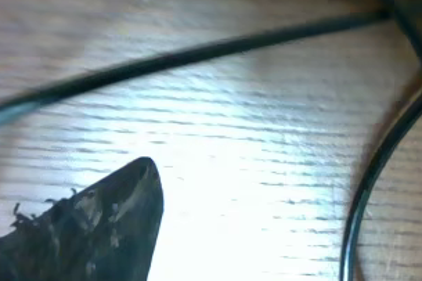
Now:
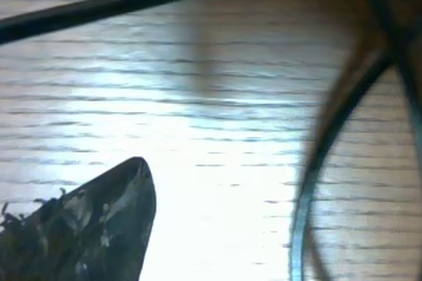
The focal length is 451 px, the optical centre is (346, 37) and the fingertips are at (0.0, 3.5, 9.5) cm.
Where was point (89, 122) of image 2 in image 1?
[178, 142]
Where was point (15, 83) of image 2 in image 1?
[124, 107]
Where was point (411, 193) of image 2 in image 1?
out of view
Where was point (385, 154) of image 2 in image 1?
out of view
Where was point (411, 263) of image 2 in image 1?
out of view
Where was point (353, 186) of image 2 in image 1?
[393, 208]
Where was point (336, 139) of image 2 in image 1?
[381, 166]
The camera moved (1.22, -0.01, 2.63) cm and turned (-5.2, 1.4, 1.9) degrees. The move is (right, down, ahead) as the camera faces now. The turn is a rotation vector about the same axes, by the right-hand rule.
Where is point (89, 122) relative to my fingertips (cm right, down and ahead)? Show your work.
Match in image 1: (178, 142)
Lens distortion: small
With the camera's turn undone = (178, 142) rotated by (5.2, -1.4, -1.9) degrees = (171, 106)
Shift in x = 171 - 89 = 82 px
Pixels from centre = 171 - 346 = -175 px
Depth = (focal length · move right - pixels from centre · move ahead) / shift = (451 · 1.22 - (-175) · 2.63) / 82 = (550.22 - (-460.25)) / 82 = 1010.47 / 82 = 12.3 cm
Right of the camera = (x - centre x) · depth / focal length = (89 - 346) · 12.3 / 451 = -7.0 cm
Down from the camera = (y - centre y) · depth / focal length = (122 - 37) · 12.3 / 451 = 2.3 cm
Offset = (right, down, depth) - fingertips = (-7.0, 2.3, 12.3) - (0.0, 3.5, 9.5) = (-7.0, -1.2, 2.8) cm
Would the fingertips close on that exact spot? no
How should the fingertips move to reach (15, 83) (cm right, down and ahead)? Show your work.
Match in image 1: (124, 107)
Lens distortion: small
With the camera's turn undone = (124, 107) rotated by (5.2, -1.4, -1.9) degrees = (114, 74)
Shift in x = 114 - 15 = 99 px
Pixels from centre = 114 - 346 = -232 px
Depth = (focal length · move right - pixels from centre · move ahead) / shift = (451 · 1.22 - (-232) · 2.63) / 99 = (550.22 - (-610.16)) / 99 = 1160.38 / 99 = 11.7 cm
Right of the camera = (x - centre x) · depth / focal length = (15 - 346) · 11.7 / 451 = -8.6 cm
Down from the camera = (y - centre y) · depth / focal length = (83 - 37) · 11.7 / 451 = 1.2 cm
Offset = (right, down, depth) - fingertips = (-8.6, 1.2, 11.7) - (0.0, 3.5, 9.5) = (-8.6, -2.3, 2.2) cm
Would the fingertips close on that exact spot? no
